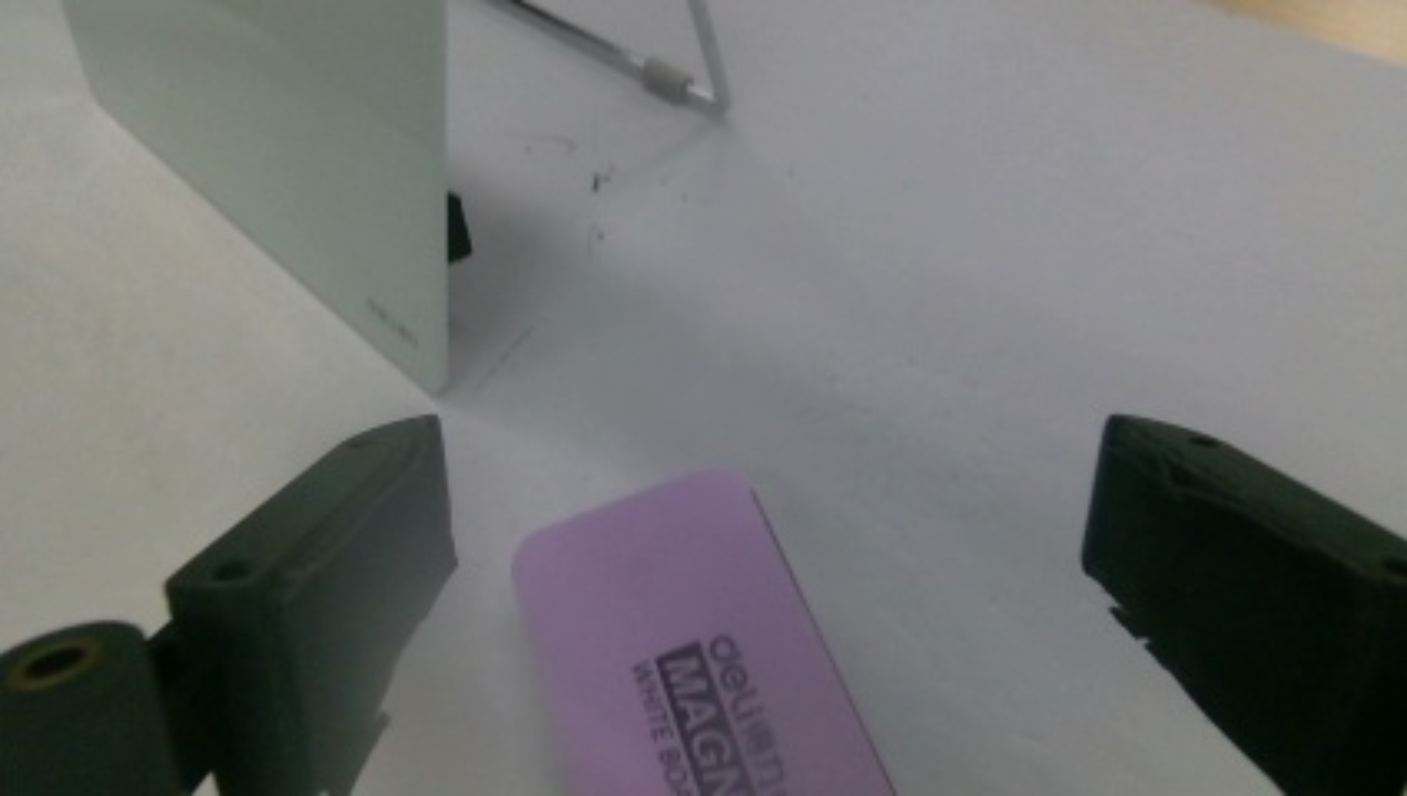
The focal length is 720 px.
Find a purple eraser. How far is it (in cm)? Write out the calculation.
Pixel: (701, 704)
Edge pixels: (557, 722), (815, 625)
Apparent span = √((815 − 557)² + (722 − 625)²) = 276 px
Actual span ≈ 4.9 cm
Depth = focal length × actual span ÷ apparent span = 720 × 4.9 ÷ 276 = 12.8 cm
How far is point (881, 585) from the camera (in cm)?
16.3
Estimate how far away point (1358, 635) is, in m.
0.06
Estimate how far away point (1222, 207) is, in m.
0.22
